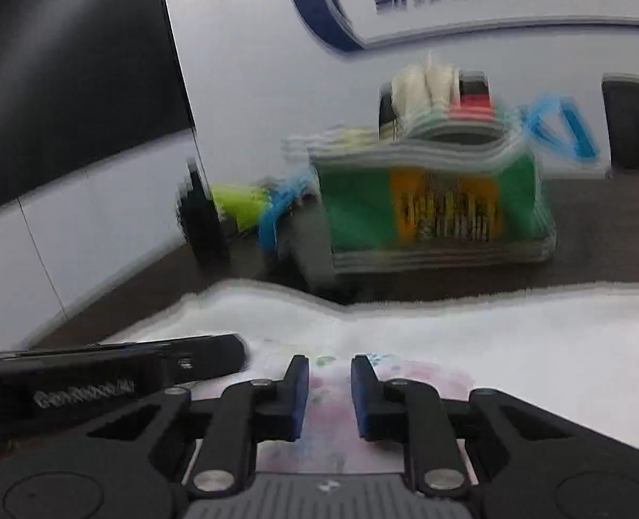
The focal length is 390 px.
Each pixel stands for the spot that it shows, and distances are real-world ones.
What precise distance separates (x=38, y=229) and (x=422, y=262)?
1726mm

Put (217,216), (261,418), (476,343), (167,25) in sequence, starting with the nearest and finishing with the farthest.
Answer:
1. (261,418)
2. (476,343)
3. (217,216)
4. (167,25)

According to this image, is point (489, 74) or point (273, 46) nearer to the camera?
point (489, 74)

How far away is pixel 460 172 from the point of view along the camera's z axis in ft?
1.282

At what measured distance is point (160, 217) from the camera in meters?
2.120

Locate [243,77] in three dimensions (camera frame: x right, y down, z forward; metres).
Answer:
(-0.517, -1.227, 2.441)

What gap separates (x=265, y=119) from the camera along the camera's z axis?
8.213ft

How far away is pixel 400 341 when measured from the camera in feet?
1.027

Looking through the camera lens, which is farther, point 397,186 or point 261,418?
point 397,186

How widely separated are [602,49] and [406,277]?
6.973 feet

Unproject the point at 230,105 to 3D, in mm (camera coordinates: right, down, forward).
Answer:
(-607, -1047, 2497)

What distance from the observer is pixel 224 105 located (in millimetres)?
2459

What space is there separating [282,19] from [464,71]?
1175 millimetres

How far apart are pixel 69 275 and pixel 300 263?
157.6 centimetres

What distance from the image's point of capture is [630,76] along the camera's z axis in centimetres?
148.3

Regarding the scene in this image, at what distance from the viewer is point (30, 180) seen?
139.2 cm

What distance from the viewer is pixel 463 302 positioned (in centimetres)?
34.9

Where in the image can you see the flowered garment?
(406, 371)
